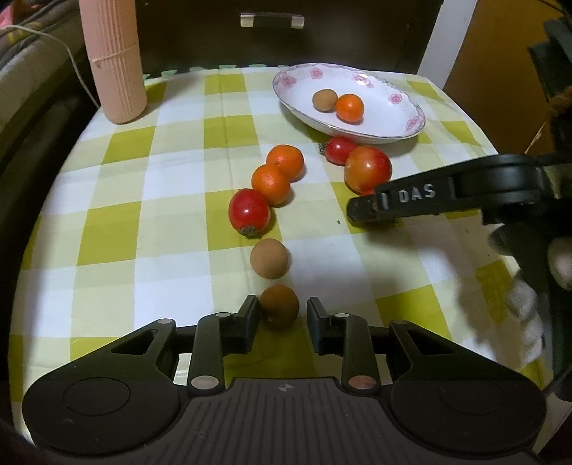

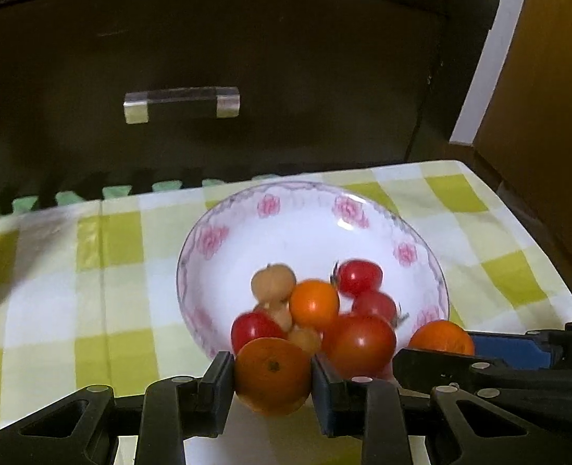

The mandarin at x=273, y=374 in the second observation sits 13 cm from the camera.
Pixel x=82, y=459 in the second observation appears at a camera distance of 6 cm.
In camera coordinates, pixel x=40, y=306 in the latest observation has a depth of 24 cm.
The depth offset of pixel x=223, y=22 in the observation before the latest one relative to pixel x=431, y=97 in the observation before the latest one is -8 cm.
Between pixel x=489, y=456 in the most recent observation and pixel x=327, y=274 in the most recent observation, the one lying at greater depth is pixel x=327, y=274 in the most recent observation.
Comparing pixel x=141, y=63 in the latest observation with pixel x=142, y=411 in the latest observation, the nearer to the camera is pixel x=142, y=411 in the latest observation.
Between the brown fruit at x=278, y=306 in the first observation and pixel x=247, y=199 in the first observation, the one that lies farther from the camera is pixel x=247, y=199 in the first observation.
